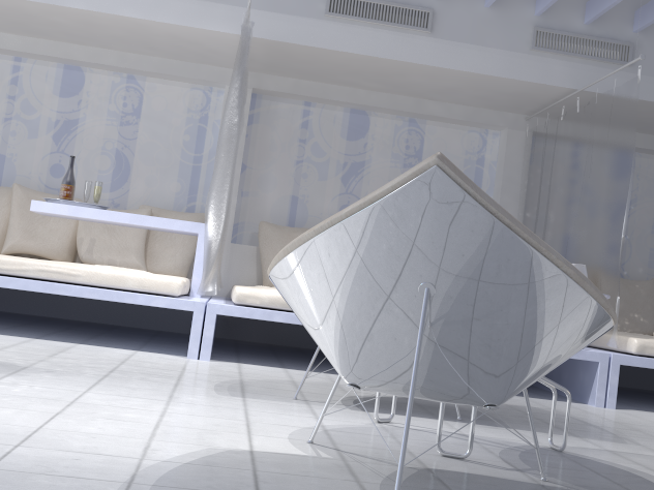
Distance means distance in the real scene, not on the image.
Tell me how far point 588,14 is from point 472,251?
4.61 meters

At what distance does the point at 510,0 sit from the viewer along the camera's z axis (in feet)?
20.0

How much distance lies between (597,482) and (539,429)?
42.1 inches

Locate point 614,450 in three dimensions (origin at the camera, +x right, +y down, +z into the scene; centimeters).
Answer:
(104, 74, 331)

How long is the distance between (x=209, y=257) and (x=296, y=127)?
8.17 ft

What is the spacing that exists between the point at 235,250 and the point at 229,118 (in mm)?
2042

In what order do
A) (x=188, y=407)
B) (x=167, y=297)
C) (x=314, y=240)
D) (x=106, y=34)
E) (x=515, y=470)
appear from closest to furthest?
(x=314, y=240)
(x=515, y=470)
(x=188, y=407)
(x=167, y=297)
(x=106, y=34)

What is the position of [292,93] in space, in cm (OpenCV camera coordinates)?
(-26, -115, 692)

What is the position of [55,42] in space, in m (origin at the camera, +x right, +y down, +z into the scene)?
(-1.99, -1.49, 6.74)

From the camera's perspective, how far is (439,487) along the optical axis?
2221mm

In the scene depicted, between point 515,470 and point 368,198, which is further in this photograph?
point 515,470

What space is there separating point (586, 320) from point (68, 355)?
275 cm

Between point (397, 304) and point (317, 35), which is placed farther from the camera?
point (317, 35)

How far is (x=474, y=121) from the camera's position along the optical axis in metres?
7.06

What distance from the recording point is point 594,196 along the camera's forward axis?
5506 millimetres

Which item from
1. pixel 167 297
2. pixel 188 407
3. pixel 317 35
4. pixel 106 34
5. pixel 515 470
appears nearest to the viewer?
pixel 515 470

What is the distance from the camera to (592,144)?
224 inches

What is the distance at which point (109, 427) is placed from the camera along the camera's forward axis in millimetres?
2473

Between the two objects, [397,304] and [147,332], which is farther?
[147,332]

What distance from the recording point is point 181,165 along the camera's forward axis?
7.01m

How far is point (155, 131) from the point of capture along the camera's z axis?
6996 millimetres

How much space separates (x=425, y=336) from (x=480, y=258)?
236 millimetres

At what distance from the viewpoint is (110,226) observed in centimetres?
657
